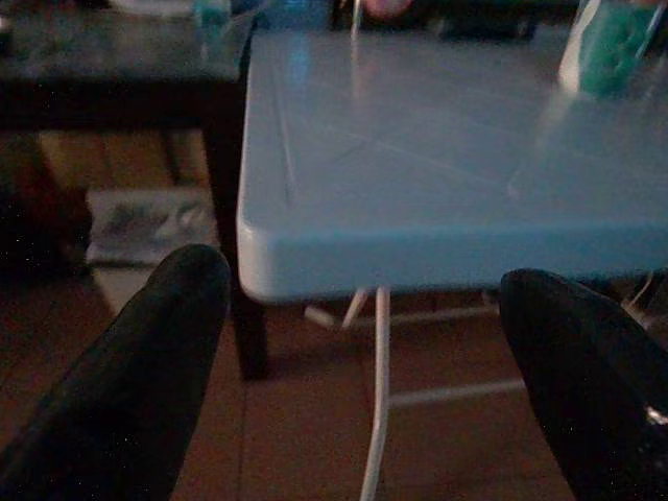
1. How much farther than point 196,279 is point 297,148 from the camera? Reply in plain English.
I'd say 22.8 cm.
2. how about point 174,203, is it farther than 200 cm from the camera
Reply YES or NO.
NO
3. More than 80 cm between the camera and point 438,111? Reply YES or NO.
NO
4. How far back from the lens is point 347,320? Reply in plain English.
Estimated at 108.7 cm.
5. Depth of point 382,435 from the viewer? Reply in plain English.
77.0 cm from the camera.
